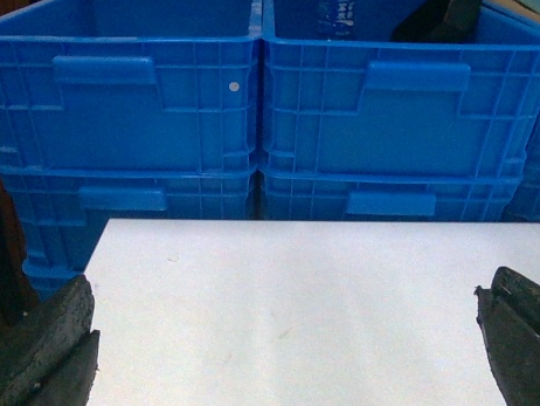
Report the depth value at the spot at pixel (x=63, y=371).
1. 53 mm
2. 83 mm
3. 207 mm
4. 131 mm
2. 83 mm
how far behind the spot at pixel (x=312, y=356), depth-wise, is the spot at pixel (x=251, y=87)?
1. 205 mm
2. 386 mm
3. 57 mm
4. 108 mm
4. 108 mm
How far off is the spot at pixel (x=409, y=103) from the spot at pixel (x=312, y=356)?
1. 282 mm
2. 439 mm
1. 282 mm
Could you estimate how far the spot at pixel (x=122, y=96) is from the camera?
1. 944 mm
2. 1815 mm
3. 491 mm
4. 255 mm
3. 491 mm
